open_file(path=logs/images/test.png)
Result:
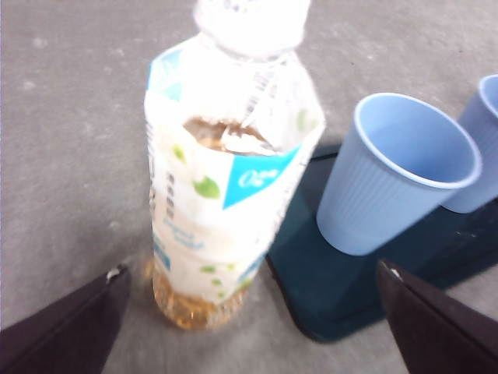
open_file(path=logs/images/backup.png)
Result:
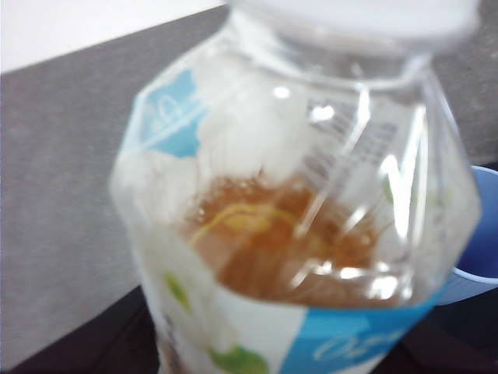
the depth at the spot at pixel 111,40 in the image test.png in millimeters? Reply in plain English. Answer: The depth at the spot at pixel 111,40 in the image test.png is 410 mm.
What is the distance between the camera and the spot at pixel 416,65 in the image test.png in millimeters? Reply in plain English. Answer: Looking through the camera, the spot at pixel 416,65 in the image test.png is about 520 mm away.
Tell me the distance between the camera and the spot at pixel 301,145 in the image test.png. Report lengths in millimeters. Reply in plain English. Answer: The depth of the spot at pixel 301,145 in the image test.png is 117 mm.
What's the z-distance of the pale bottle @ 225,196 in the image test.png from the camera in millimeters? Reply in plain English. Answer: The pale bottle @ 225,196 in the image test.png has a depth from the camera of 119 mm.
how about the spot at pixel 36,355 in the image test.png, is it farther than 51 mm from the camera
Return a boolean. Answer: True
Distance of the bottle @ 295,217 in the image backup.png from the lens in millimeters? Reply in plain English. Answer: The bottle @ 295,217 in the image backup.png has a depth from the camera of 213 mm.
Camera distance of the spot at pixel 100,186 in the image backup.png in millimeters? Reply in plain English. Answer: The depth of the spot at pixel 100,186 in the image backup.png is 432 mm.
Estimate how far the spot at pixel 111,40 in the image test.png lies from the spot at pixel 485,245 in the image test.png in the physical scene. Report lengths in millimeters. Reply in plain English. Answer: From the spot at pixel 485,245 in the image test.png to the spot at pixel 111,40 in the image test.png it is 445 mm.
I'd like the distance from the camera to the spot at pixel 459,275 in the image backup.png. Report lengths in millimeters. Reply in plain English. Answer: Seen from the camera, the spot at pixel 459,275 in the image backup.png lies at a depth of 209 mm.
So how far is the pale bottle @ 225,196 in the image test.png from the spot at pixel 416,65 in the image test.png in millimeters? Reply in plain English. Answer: Taking depth into account, the pale bottle @ 225,196 in the image test.png and the spot at pixel 416,65 in the image test.png are 504 mm apart.
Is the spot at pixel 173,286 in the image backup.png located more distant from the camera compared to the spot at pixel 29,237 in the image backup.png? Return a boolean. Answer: False
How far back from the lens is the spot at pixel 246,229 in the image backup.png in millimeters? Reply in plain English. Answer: The estimated depth of the spot at pixel 246,229 in the image backup.png from the camera is 185 mm.
